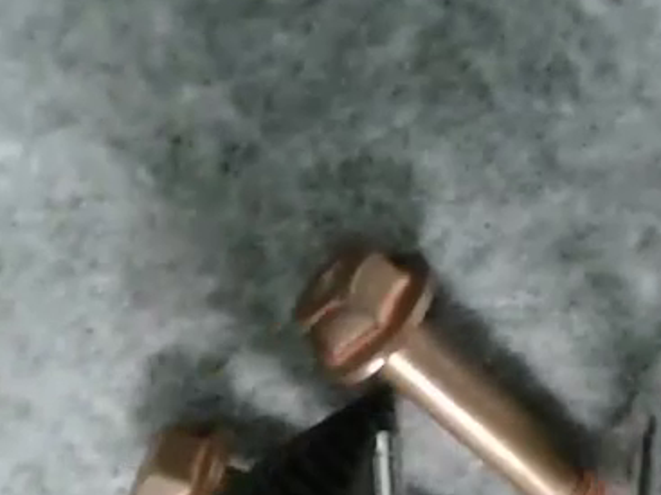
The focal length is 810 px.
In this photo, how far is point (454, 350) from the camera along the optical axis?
0.348ft

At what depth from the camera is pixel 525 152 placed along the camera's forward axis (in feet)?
0.33

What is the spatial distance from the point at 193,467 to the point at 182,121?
4.5 centimetres

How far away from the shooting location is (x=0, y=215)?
10.6 centimetres

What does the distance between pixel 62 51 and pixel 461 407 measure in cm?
6.5

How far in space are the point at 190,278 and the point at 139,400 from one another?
0.065 feet

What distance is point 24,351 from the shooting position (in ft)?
0.37

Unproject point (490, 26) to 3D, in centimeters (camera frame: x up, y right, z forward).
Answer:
(2.6, 1.9, 9.6)

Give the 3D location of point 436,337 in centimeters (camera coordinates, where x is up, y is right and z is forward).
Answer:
(-1.2, 1.4, 10.5)

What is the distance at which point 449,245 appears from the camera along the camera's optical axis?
0.344 ft

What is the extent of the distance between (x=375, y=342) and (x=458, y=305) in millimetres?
15

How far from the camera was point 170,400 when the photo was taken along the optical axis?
4.48 inches

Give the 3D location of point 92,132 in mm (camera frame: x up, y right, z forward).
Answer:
(14, -28, 102)

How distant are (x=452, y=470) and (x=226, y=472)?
3.2 cm

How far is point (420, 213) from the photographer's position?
104 millimetres

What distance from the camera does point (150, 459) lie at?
0.364ft

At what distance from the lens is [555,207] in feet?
0.34

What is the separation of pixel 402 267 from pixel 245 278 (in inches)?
0.82
